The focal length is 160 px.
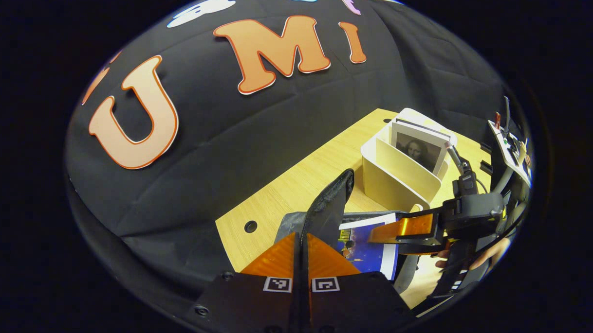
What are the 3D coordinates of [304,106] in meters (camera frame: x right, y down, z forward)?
(0.032, -0.274, 0.580)

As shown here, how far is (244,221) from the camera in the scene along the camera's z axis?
1.943 feet

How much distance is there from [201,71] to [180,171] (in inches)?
14.19

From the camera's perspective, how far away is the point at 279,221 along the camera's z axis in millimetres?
549

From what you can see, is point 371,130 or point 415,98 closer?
point 371,130

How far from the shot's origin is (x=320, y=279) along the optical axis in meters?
0.062

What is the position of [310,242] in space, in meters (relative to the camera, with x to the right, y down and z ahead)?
(0.012, 0.071, 0.113)

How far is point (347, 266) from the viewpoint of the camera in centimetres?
7.8

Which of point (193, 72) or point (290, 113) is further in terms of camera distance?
point (290, 113)

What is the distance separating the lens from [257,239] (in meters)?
0.516

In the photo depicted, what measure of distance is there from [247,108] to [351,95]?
1.890ft

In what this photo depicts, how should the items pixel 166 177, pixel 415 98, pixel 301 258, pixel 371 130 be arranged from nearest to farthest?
pixel 301 258 → pixel 166 177 → pixel 371 130 → pixel 415 98

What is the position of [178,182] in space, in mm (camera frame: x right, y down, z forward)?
(-405, 58, 419)

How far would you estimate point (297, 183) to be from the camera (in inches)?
26.10

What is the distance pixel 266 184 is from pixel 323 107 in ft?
1.555

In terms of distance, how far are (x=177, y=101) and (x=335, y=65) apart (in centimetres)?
63.1

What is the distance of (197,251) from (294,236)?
79.2 centimetres

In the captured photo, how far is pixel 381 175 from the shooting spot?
36.8 cm

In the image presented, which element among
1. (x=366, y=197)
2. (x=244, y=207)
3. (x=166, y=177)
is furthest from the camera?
(x=244, y=207)

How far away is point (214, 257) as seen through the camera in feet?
1.835

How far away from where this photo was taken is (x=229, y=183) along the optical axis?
56.4 cm

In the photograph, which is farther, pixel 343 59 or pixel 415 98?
pixel 415 98

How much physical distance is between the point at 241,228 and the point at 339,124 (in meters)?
0.752
